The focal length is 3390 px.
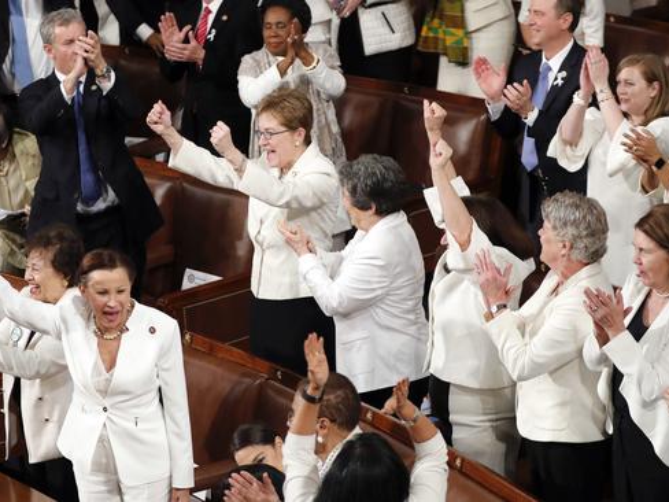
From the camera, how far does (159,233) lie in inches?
539

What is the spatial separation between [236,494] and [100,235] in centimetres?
381

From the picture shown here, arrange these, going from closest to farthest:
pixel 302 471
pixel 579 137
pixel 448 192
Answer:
pixel 302 471
pixel 448 192
pixel 579 137

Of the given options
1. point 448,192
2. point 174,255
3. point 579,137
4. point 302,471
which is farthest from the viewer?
point 174,255

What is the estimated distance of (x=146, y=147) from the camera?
601 inches

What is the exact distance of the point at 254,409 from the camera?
409 inches

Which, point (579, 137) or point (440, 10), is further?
point (440, 10)

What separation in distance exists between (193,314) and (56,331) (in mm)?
2757

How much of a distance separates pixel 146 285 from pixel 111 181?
1959mm

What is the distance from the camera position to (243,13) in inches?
546

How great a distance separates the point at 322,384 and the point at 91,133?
345 cm

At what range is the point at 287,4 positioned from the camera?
41.0 feet

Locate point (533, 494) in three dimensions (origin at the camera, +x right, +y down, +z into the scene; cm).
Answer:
(58, 70, 979)

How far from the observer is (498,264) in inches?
382

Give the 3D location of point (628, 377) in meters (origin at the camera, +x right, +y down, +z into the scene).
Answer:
(0.77, 0.33, 8.83)

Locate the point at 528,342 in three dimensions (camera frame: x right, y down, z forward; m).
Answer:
(0.53, 0.25, 9.22)

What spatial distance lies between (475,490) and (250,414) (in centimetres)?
170

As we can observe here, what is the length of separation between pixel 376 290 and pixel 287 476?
2054 mm

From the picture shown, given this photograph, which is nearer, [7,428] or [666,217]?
[666,217]

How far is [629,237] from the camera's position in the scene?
11601 mm

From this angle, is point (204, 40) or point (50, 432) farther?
point (204, 40)

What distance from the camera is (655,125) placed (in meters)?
11.1

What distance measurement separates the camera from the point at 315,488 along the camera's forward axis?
320 inches
